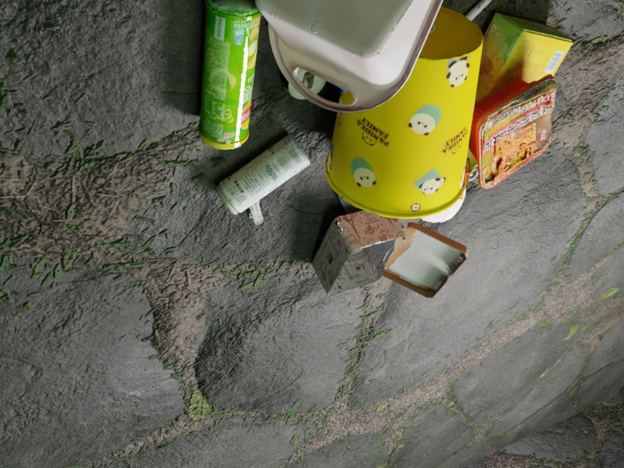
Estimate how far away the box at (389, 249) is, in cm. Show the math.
Edges: (317, 251), (467, 257)
Physical size ≈ 29.0 cm
Apparent size = √((467 − 317)² + (257 − 251)²) = 150 px
Focal length ≈ 700 px
Distance from the camera = focal length × physical size / apparent size = 700 × 29.0 / 150 = 135.3 cm
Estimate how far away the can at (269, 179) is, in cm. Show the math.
Edges: (224, 205), (303, 150)
Physical size ≈ 15.1 cm
Apparent size = √((303 − 224)² + (205 − 150)²) = 96 px
Distance from the camera = focal length × physical size / apparent size = 700 × 15.1 / 96 = 110.1 cm
